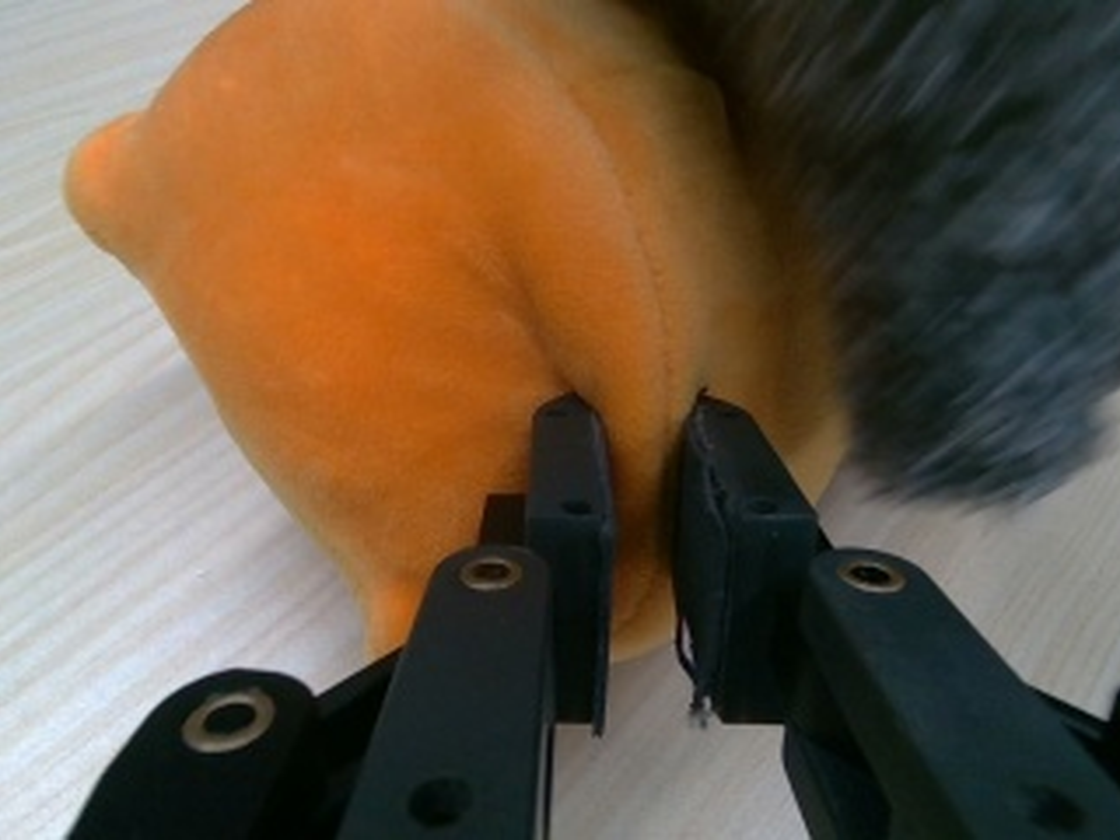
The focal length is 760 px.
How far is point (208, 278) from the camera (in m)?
0.105
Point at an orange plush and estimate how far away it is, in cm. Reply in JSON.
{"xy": [418, 201], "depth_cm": 9.6}
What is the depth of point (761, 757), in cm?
14.7
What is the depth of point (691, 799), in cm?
14.2
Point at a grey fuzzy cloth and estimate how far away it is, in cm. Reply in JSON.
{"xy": [1114, 162], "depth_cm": 9.2}
